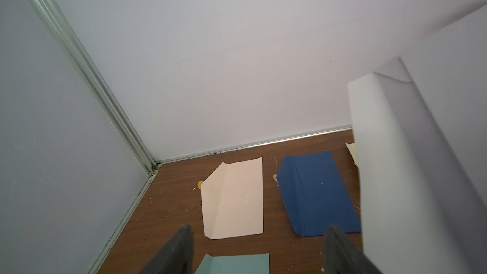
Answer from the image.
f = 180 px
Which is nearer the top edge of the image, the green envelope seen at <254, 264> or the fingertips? The fingertips are nearer the top of the image than the green envelope seen at <254, 264>.
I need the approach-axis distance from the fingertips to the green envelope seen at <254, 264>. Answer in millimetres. 126 millimeters along the approach axis.
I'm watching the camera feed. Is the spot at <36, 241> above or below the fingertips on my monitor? The spot at <36, 241> appears below the fingertips in the photo.
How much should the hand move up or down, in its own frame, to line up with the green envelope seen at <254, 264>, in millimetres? Just 268 millimeters down.
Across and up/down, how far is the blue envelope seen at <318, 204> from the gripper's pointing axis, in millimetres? To line the gripper up with the blue envelope seen at <318, 204> in its own frame, it should move 129 millimeters to the right and 231 millimeters down.
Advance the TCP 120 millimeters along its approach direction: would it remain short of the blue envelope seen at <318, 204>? yep
